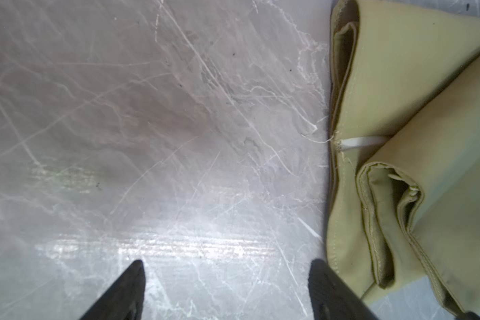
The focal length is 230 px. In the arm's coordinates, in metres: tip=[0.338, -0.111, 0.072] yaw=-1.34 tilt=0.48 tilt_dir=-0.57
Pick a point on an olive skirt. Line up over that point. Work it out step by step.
Olive skirt: at (422, 119)
Spot straight below the gripper: (199, 214)
Offset right in the image ≈ 0.185 m
Offset up in the image ≈ 0.054 m
Image right, in the arm's axes = (cos(yaw), sin(yaw)) = (cos(-1.34), sin(-1.34)) = (0.229, -0.973)
Image up, in the arm's axes = (-sin(yaw), cos(yaw)) = (0.973, 0.229)
Move = offset right · image right + offset up · image up = 0.185 · (0.229, -0.973) + 0.054 · (0.973, 0.229) = (0.095, -0.168) m
New position = tip + move = (0.338, -0.111) + (0.095, -0.168) = (0.433, -0.279) m
Length of the move = √(0.095² + (-0.168)²) = 0.193 m
Lined up already (within 0.02 m)? 0.193 ≥ 0.02, so no
